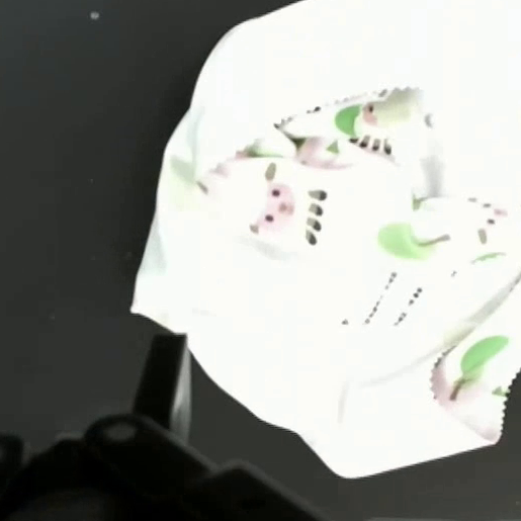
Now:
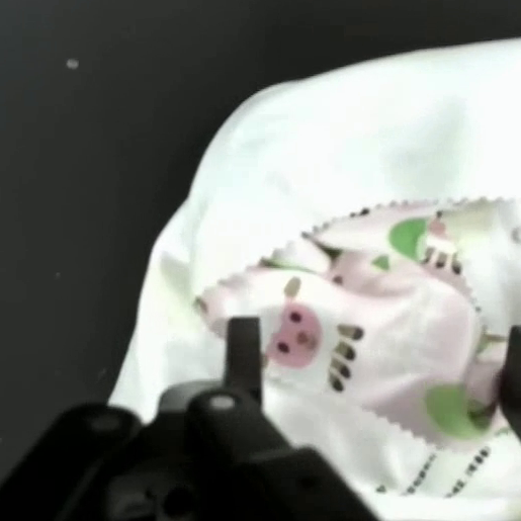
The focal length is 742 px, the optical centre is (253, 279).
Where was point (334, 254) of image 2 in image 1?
[298, 142]
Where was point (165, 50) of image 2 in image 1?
[162, 0]
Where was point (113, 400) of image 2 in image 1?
[139, 278]
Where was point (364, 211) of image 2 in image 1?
[317, 109]
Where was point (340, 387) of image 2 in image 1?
[314, 240]
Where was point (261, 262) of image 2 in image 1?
[246, 151]
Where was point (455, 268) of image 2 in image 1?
[387, 149]
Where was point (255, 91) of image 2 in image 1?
[232, 27]
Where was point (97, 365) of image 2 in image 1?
[124, 248]
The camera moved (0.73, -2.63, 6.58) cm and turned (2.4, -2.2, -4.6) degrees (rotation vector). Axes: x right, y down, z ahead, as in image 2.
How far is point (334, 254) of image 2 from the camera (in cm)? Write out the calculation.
Same point in image 1: (298, 142)
Lens distortion: small
Without the rotation = (298, 142) rotated by (-2.4, 2.2, 4.6) degrees = (336, 179)
Parallax in y = 179 − 254 = -75 px
Pixels from centre = 179 − 279 = -100 px
Depth = (focal length × move down − pixels from centre × move ahead) / parallax = (742 × (-2.63) − (-100) × 6.58) / (-75) = (-1951.46 − (-658)) / (-75) = -1293.46 / (-75) = 17.2 cm
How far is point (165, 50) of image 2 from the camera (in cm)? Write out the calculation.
Same point in image 1: (162, 0)
Lens distortion: small
Without the rotation = (162, 0) rotated by (-2.4, 2.2, 4.6) degrees = (213, 31)
Parallax in x = 213 − 165 = 48 px
Pixels from centre = 213 − 253 = -40 px
Depth = (focal length × move right − pixels from centre × move ahead) / parallax = (742 × 0.73 − (-40) × 6.58) / 48 = (541.66 − (-263.2)) / 48 = 804.86 / 48 = 16.8 cm
